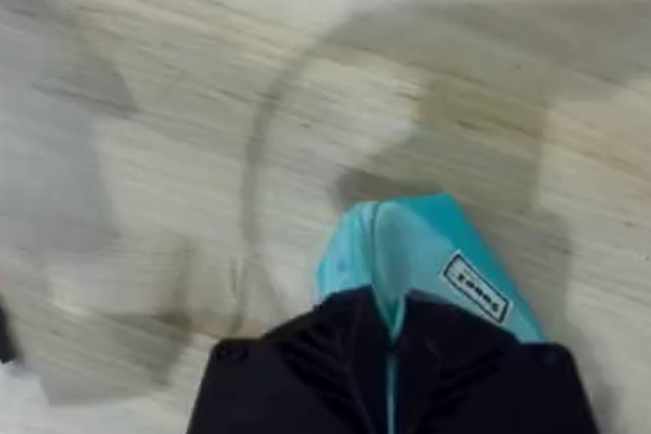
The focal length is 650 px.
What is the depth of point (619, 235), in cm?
31.0
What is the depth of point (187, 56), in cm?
30.3
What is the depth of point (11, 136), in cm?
31.5
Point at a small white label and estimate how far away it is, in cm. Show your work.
Pixel: (459, 271)
Edges: (449, 263), (504, 315)
Size in the image = sqrt((504 - 449)^2 + (315 - 263)^2) = 76 px
Actual size: about 2.8 cm
Depth = focal length * actual size / size in the image = 650 * 2.8 / 76 = 23.9 cm
